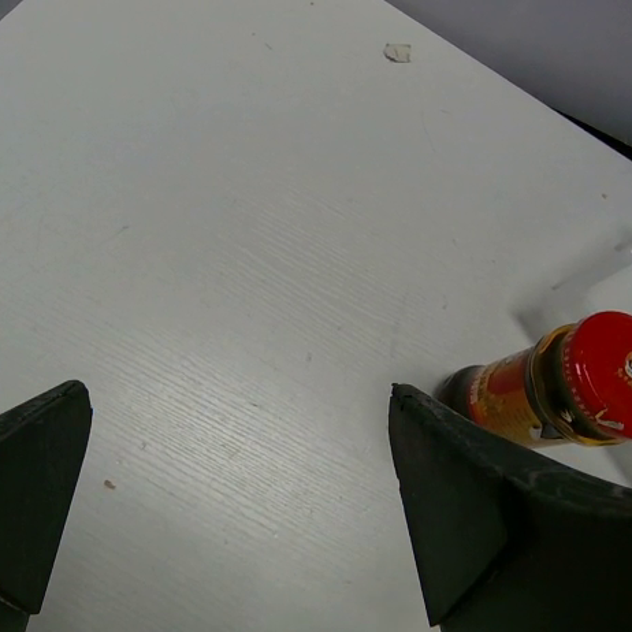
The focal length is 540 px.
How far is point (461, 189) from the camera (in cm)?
45.2
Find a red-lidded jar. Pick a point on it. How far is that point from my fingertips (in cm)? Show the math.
Where the fingertips would meet: pixel (237, 394), depth ≈ 14.9 cm
Red-lidded jar: pixel (599, 382), depth ≈ 25.5 cm
Forward = object depth − fingertip depth = 25.5 − 14.9 = 10.6 cm
Right of the fingertips ≈ 17.0 cm
Down from the fingertips ≈ 0.7 cm
Straight-line distance = √(forward² + right² + down²) = √(10.6² + 17.0² + 0.7²) = 20.0 cm
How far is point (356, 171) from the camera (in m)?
0.431
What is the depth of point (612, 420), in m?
0.252
